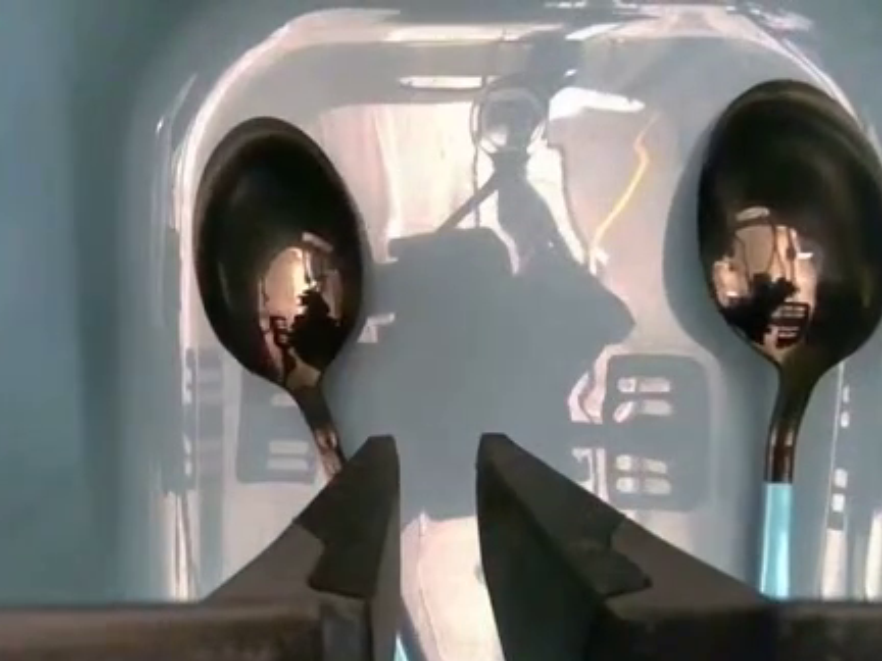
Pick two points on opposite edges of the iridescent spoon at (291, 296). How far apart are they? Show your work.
Real size: about 3.1 cm
Edge pixels: (203, 296), (360, 296)
Size in the image = 360 - 203 = 157 px
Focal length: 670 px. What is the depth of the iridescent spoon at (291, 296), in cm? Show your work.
Depth = focal length * real size / size in the image = 670 * 3.1 / 157 = 13.2 cm
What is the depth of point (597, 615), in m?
0.063
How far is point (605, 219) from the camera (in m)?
0.128
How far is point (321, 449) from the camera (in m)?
0.139
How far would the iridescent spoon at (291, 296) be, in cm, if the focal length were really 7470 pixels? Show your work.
Depth = focal length * real size / size in the image = 7470 * 3.1 / 157 = 147.5 cm
